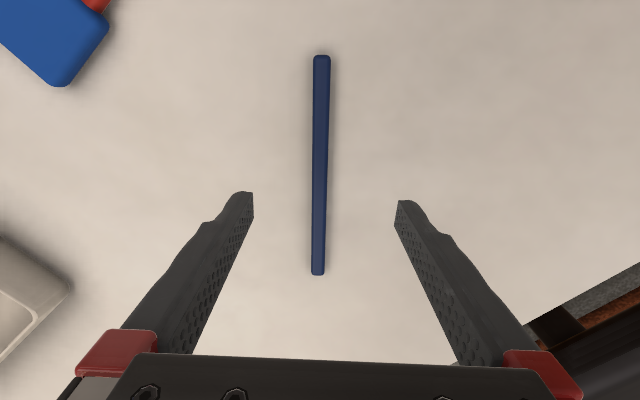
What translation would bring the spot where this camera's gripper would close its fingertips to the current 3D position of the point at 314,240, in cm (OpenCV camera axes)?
(-0.7, 2.5, 5.4)

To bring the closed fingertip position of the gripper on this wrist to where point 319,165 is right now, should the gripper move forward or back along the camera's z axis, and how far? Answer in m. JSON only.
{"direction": "forward", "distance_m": 0.031}

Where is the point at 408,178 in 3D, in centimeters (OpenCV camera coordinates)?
(6.4, -1.5, 21.1)

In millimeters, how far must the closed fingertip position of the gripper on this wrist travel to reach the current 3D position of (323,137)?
52

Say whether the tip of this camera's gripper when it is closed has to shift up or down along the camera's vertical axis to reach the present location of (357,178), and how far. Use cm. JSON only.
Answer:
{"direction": "up", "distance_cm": 2.1}

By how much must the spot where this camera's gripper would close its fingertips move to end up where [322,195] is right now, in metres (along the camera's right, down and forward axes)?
(-0.001, -0.008, 0.040)

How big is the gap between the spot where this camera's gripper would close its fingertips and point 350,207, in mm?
56

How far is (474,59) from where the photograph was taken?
0.596 feet

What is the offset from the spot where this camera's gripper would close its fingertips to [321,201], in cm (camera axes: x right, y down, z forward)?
(-0.2, -0.4, 4.2)

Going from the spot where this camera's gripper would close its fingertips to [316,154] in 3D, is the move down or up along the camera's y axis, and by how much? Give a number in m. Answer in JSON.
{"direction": "up", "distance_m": 0.036}

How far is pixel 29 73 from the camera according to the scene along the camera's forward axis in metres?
0.186

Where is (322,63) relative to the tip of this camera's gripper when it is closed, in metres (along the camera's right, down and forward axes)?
(-0.001, -0.087, 0.007)

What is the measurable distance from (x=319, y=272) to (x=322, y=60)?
0.152m

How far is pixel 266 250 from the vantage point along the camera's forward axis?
0.235 meters

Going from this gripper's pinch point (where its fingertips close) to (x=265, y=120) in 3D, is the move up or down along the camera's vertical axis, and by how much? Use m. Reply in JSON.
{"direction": "up", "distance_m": 0.058}

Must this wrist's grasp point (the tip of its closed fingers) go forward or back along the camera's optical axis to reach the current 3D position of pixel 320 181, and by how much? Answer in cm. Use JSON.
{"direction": "forward", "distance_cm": 3.6}

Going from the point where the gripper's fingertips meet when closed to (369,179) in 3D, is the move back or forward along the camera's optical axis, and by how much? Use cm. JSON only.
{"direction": "forward", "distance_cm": 4.3}

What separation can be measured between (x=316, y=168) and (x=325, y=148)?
0.015 m

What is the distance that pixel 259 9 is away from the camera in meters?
0.172
